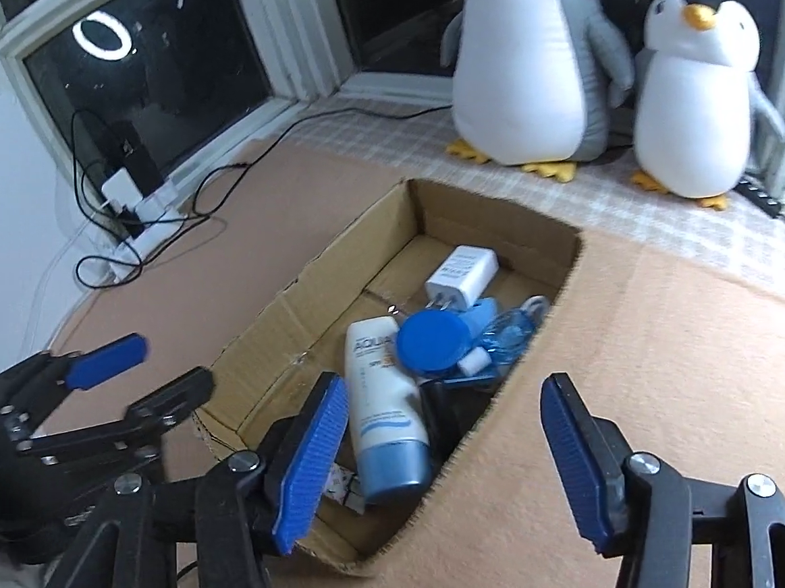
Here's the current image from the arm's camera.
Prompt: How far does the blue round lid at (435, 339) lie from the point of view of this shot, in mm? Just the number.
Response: 271

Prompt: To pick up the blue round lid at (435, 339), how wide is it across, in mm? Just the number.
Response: 51

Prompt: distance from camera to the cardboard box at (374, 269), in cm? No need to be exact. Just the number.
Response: 35

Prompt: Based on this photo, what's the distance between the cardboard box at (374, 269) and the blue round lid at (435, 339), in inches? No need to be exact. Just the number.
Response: 4

